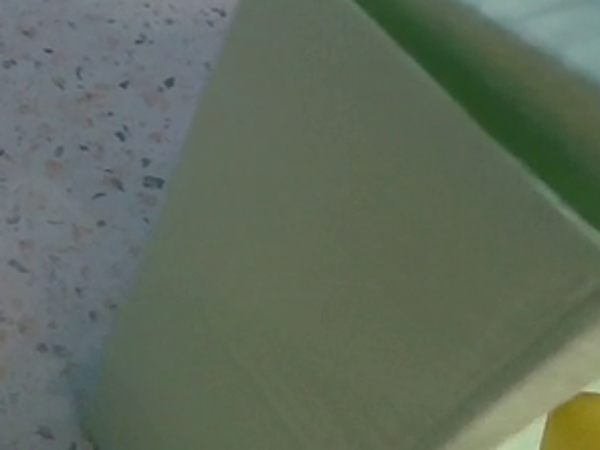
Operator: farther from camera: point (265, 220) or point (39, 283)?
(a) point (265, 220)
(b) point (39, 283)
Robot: b
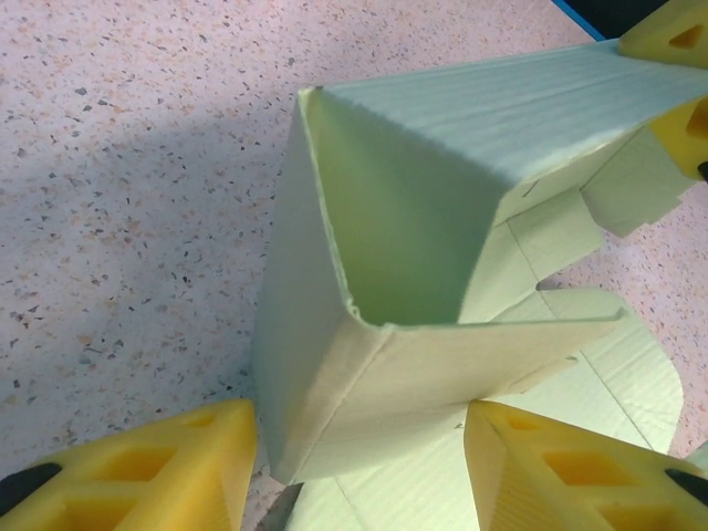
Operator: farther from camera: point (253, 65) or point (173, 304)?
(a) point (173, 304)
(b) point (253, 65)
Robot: b
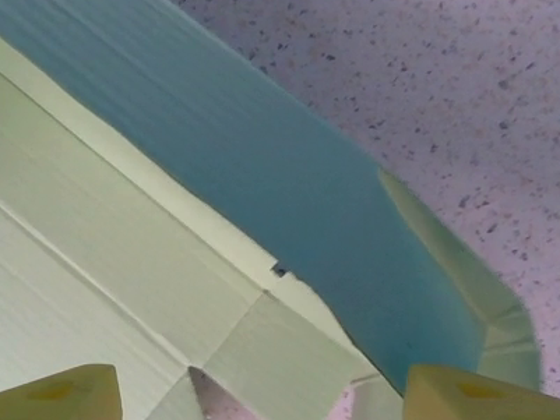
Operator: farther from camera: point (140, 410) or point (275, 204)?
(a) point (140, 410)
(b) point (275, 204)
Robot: a
